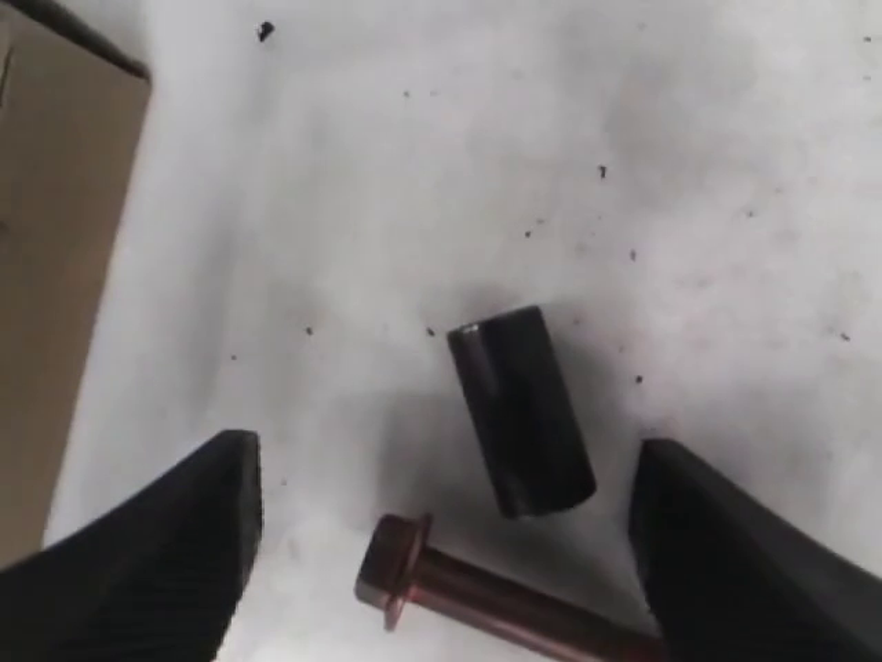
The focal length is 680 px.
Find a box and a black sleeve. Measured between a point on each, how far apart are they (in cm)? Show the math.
Box: pixel (55, 276), depth ≈ 13.1 cm
Black sleeve: pixel (521, 411), depth ≈ 11.8 cm
Offset across the image ≈ 9.1 cm
Depth offset = 13.1 - 11.8 = 1.3 cm
Straight-line distance = √(offset across the image² + depth offset²) = √(9.1² + 1.3²) = 9.2 cm
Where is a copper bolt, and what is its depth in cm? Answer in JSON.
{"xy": [474, 595], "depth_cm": 12.2}
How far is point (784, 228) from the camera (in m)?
0.124
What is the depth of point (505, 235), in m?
0.133
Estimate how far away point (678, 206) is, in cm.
12.7
